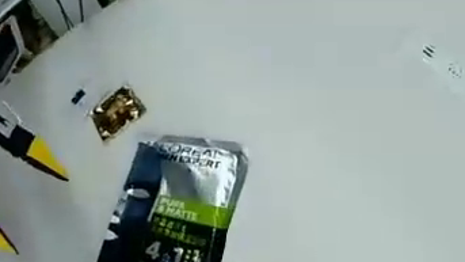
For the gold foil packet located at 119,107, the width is 0.06 meters.
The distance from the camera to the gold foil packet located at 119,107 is 0.34 meters.
